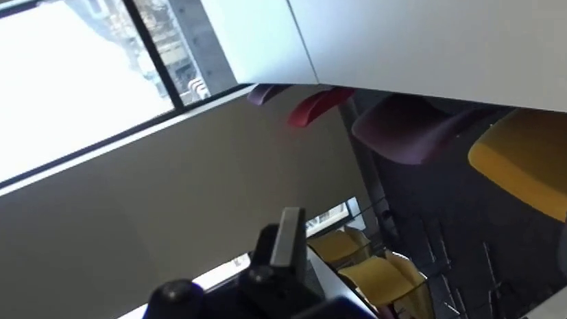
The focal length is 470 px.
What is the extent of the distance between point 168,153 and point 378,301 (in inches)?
72.68

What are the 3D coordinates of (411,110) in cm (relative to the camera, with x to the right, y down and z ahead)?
(42.3, -16.3, 150.8)

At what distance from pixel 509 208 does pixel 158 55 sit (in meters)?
2.59

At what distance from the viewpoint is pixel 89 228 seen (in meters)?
3.41

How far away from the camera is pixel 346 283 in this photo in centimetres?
284.3

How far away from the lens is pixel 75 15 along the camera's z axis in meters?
3.33

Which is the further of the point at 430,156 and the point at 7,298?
the point at 7,298

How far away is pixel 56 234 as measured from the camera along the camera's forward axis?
3.36 meters

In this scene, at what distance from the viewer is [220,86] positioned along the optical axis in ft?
12.17

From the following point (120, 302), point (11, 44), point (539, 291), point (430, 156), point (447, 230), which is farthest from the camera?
point (120, 302)

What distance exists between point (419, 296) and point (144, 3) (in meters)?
2.68

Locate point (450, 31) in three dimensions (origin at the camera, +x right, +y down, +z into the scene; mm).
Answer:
(335, -258, 913)

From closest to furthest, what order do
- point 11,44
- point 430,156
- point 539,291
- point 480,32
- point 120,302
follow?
point 480,32 → point 430,156 → point 539,291 → point 11,44 → point 120,302

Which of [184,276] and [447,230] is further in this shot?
[184,276]

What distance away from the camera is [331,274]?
3.17 meters

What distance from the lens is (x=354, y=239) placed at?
3.26 meters

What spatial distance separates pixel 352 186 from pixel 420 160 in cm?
275.8

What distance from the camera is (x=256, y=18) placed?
2115mm

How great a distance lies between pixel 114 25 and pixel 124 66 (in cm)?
28.5

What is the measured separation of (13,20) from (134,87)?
800mm

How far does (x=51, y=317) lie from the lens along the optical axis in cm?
346.7

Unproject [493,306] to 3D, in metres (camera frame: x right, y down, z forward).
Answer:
(1.244, 0.869, 2.638)
